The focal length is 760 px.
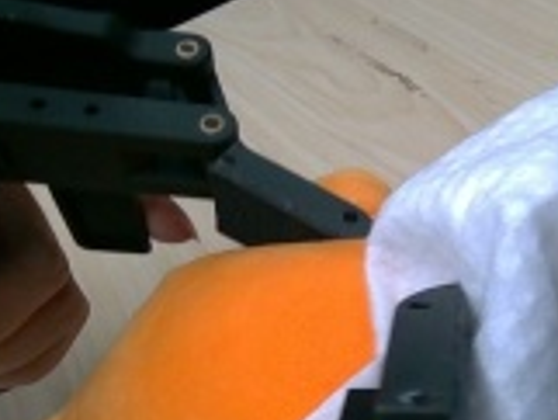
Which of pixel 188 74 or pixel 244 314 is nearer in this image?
pixel 244 314

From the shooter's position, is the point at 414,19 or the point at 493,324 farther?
the point at 414,19

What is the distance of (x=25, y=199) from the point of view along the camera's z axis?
0.20m

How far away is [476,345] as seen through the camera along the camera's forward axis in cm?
8.5

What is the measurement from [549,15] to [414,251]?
30.6 cm

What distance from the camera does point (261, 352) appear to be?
10.8cm

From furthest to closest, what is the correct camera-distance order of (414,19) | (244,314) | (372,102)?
(414,19), (372,102), (244,314)

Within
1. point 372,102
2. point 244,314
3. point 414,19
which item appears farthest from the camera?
point 414,19

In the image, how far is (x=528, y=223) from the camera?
0.09 meters

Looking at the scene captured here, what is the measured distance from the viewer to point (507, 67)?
34.2cm

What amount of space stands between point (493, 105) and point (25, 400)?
21.5cm

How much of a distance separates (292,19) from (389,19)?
67mm

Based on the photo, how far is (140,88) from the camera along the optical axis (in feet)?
0.60

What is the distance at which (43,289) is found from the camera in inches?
7.66

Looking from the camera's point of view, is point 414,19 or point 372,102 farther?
point 414,19

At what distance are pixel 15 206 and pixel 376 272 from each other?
0.11 metres

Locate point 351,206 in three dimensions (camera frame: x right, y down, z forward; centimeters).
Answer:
(1.5, -0.1, 15.3)

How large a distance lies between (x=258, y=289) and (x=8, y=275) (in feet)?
0.30

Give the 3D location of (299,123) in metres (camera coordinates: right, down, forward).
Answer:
(0.011, -0.040, 0.367)

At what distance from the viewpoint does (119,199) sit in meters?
0.18

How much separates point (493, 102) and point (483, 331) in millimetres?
256

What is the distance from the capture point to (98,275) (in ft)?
1.08

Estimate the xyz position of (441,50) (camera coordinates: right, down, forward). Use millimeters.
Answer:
(81, -80, 376)
